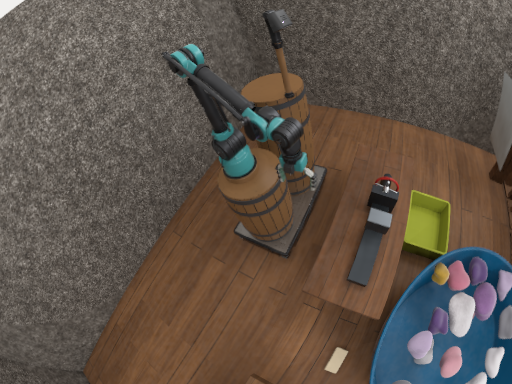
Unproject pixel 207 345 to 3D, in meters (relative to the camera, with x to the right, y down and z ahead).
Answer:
(-0.367, 1.162, 1.268)

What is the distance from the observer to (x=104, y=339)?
4.620 feet

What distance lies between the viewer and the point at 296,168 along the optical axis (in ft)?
2.23

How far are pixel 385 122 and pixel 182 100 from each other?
222.5 cm

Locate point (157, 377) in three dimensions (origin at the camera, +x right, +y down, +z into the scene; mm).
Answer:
(-830, 1562, 1138)

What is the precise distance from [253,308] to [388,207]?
1165mm

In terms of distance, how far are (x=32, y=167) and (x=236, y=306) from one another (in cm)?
177.7

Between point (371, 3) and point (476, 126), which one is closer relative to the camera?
point (371, 3)

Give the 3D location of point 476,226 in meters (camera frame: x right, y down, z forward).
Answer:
(1.941, 0.304, 1.097)

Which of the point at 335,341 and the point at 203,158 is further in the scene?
the point at 203,158

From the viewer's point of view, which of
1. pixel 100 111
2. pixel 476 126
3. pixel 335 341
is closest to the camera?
pixel 335 341

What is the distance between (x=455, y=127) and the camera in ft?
5.03

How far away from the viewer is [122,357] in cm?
127.5

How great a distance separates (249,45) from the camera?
220.6 centimetres

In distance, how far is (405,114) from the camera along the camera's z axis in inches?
73.88

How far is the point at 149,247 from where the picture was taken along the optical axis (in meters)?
1.90

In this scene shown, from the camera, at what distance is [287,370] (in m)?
1.04

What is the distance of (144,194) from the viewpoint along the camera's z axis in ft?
5.64

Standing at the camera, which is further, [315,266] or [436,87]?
[436,87]

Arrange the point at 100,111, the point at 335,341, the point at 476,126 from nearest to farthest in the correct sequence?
the point at 335,341, the point at 100,111, the point at 476,126

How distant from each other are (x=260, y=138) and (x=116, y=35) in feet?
4.86

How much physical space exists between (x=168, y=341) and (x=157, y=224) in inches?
44.28

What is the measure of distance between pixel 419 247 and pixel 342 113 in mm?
1798
